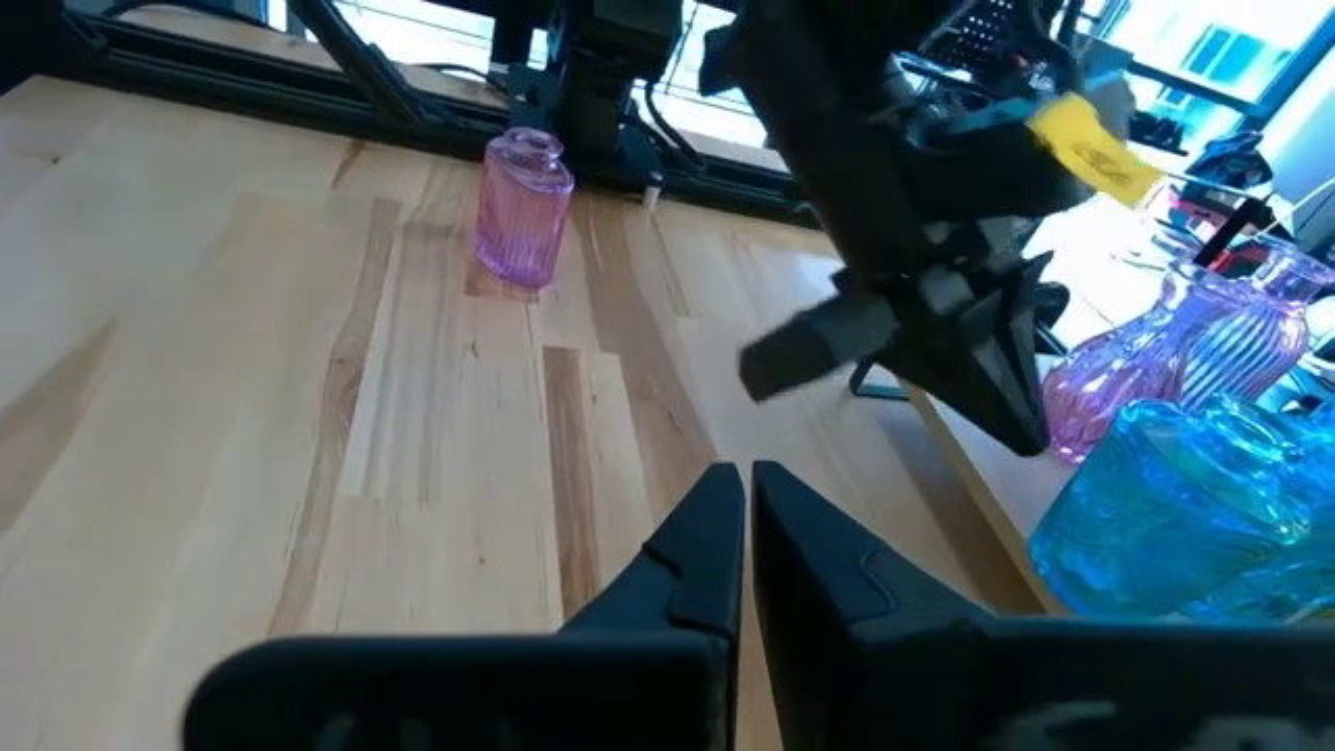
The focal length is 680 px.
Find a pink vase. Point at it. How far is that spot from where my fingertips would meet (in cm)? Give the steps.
Where the fingertips would meet: pixel (745, 493), depth ≈ 10.9 cm
Pink vase: pixel (526, 176), depth ≈ 39.2 cm
Forward = object depth - fingertip depth = 39.2 - 10.9 = 28.3 cm
Right of the fingertips ≈ -9.9 cm
Down from the fingertips ≈ -13.5 cm
Distance = √(forward² + right² + down²) = √(28.3² + (-9.9)² + (-13.5)²) = 32.9 cm
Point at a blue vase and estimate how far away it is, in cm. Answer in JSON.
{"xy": [1175, 514], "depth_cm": 25.6}
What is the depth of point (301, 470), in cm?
27.4
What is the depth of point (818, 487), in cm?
36.3
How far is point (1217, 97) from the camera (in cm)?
403.6
